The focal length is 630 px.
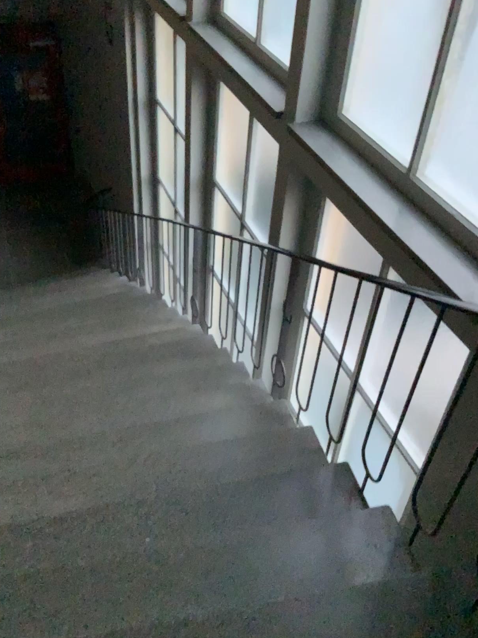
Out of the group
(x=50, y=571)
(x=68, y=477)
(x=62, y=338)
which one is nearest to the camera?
(x=50, y=571)

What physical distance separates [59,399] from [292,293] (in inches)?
56.1

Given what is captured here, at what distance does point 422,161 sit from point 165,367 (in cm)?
205

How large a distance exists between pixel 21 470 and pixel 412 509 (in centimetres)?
158

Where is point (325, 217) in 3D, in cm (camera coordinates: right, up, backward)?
(48, 57, -356)

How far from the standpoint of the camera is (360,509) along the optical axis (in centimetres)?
222

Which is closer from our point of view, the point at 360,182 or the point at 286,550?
the point at 286,550

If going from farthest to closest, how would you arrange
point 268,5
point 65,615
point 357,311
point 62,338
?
point 62,338 → point 268,5 → point 357,311 → point 65,615

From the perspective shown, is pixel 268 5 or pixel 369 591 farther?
pixel 268 5

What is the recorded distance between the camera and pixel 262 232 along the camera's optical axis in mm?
3660

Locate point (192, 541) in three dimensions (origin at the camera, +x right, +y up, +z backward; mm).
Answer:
(-150, -714, -2044)

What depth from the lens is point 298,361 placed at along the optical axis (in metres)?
3.05

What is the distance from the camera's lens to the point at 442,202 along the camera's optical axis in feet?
7.99

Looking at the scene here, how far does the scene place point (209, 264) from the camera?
4702mm

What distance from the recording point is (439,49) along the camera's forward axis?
7.37 ft

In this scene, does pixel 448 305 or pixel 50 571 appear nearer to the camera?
pixel 50 571

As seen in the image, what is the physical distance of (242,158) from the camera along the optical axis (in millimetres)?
4163

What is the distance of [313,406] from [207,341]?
1684 mm

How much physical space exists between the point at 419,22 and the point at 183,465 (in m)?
1.94

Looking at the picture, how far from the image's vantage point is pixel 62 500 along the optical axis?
2.36 meters

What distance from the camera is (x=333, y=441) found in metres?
2.69

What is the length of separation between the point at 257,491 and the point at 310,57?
202 cm

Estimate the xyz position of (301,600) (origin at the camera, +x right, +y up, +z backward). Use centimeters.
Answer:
(17, -77, -176)
